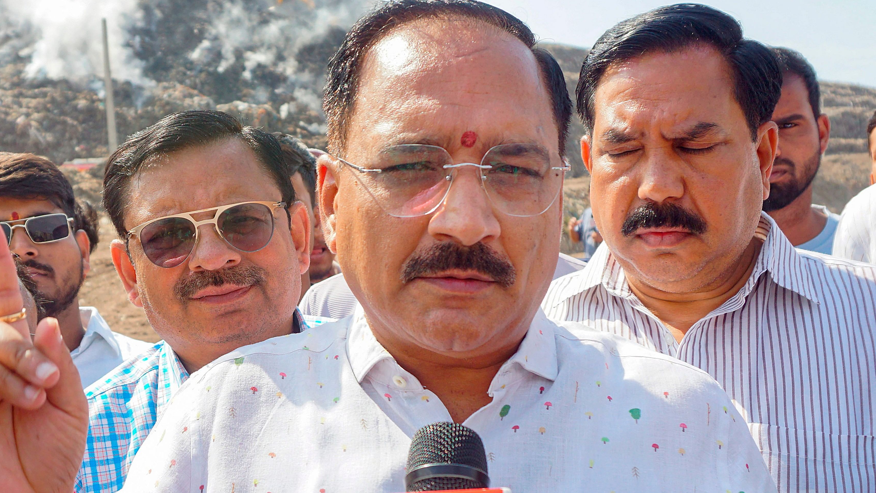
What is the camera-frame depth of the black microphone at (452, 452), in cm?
119.2
